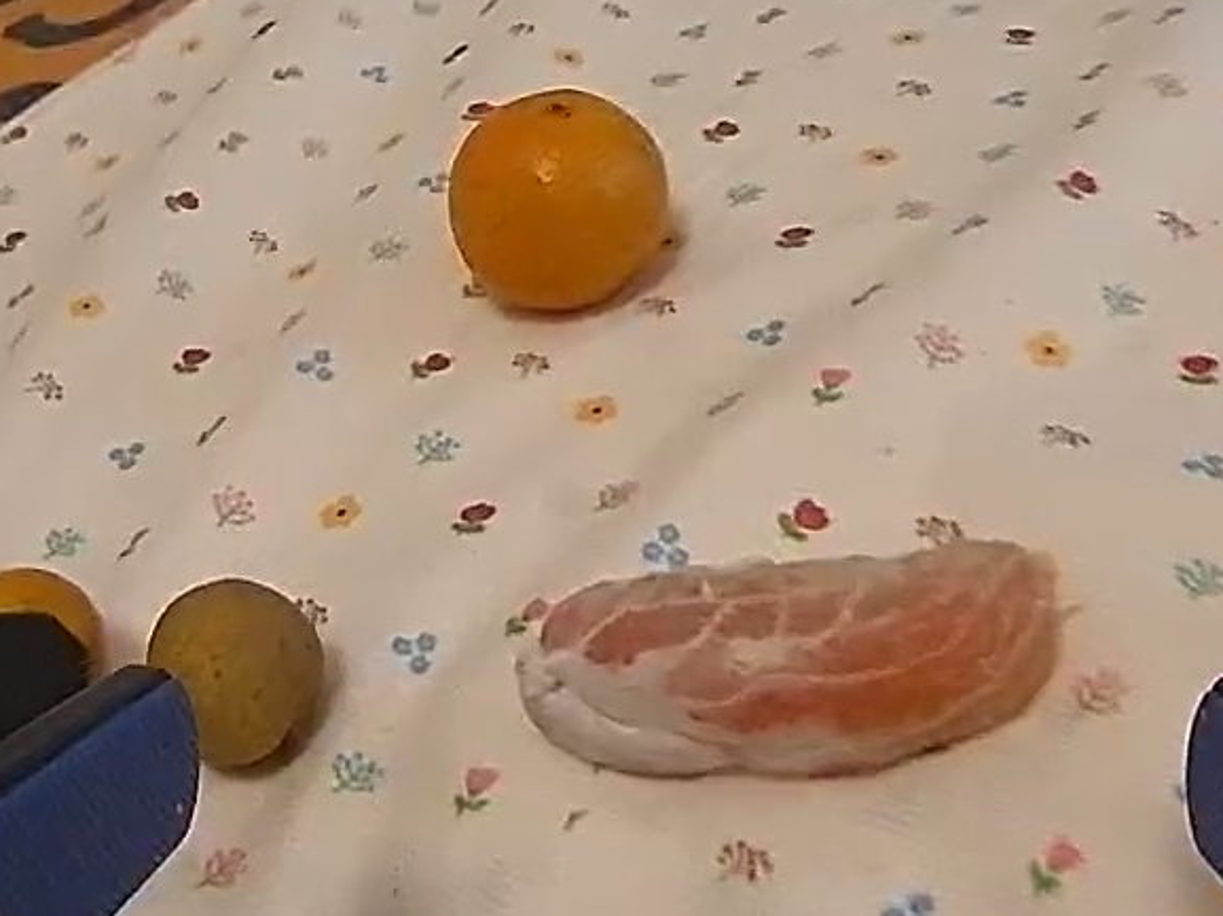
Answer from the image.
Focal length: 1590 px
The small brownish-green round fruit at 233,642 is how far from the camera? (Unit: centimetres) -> About 21 centimeters
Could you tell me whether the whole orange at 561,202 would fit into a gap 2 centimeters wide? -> No
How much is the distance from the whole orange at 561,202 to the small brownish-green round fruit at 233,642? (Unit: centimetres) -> About 10 centimeters
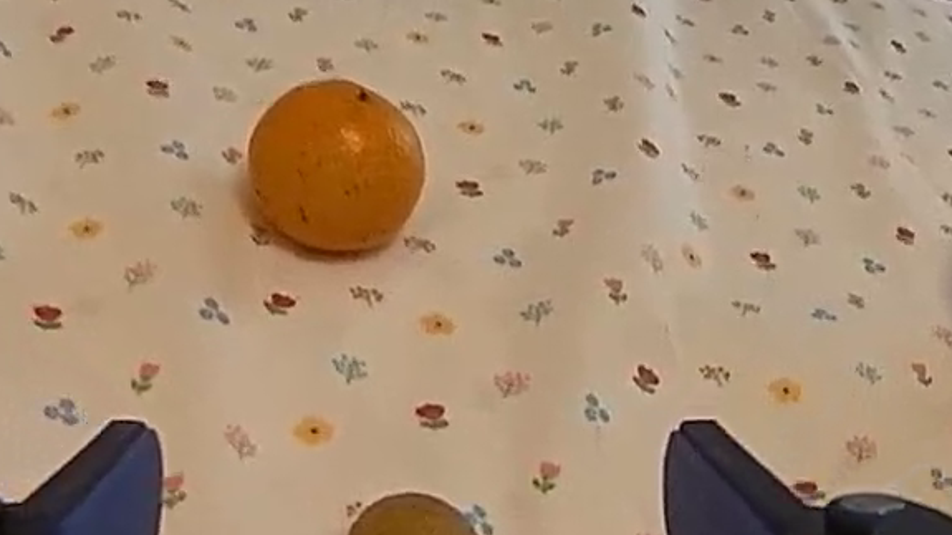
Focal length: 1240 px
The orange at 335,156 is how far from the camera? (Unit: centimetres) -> About 28 centimeters
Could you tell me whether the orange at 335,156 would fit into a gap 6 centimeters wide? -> Yes
